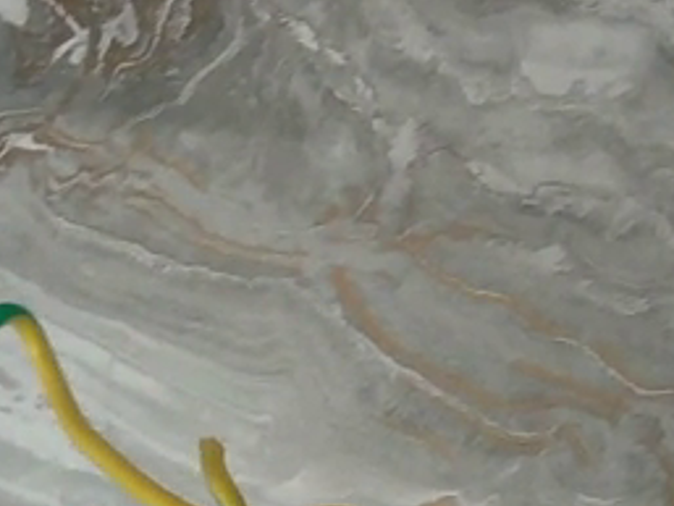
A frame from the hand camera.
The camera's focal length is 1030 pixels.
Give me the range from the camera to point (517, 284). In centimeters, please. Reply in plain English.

The range from the camera to point (517, 284) is 18.7 centimeters.

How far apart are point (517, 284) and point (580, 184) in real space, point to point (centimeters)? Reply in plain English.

Point (517, 284) and point (580, 184) sit about 2.1 centimeters from each other.

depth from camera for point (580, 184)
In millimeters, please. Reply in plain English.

The distance between the lens and point (580, 184) is 186 millimeters.

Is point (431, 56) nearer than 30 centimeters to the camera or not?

yes

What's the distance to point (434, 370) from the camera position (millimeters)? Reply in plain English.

In camera coordinates, point (434, 370) has a depth of 190 millimeters.

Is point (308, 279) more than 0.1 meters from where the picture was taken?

yes

